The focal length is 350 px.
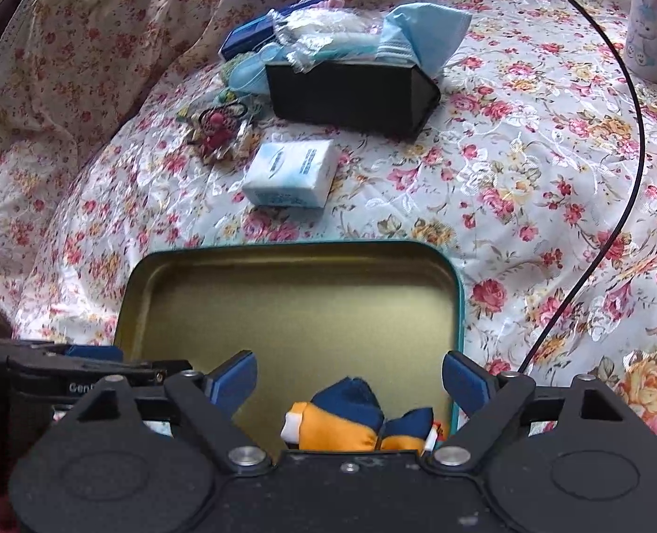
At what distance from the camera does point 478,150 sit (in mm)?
260

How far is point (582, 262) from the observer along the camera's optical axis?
200mm

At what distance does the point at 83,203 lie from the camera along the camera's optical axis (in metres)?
0.465

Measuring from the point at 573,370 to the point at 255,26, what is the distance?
543mm

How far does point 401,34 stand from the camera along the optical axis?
265 millimetres

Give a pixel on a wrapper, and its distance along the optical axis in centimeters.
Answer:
[218,130], 34.7 centimeters

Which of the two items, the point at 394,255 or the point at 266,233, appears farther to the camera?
the point at 266,233

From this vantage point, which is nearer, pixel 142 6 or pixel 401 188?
pixel 401 188

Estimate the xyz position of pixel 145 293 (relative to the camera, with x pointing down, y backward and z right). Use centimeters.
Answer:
(2.8, -33.4, -19.4)

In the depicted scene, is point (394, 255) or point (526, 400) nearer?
point (526, 400)

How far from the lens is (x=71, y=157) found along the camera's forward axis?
1.990 ft

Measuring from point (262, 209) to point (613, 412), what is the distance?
11.77 inches

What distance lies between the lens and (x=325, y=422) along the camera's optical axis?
0.616 feet

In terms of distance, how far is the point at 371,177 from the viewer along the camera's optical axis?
0.286 metres

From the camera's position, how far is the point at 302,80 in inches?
12.04

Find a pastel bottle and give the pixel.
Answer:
[652,18]

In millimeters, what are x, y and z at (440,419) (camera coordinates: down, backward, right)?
(98, -200, 70)

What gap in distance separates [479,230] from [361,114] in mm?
149

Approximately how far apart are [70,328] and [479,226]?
42.9 centimetres

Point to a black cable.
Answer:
(639, 165)

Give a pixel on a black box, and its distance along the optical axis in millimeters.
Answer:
(352, 93), 285 millimeters
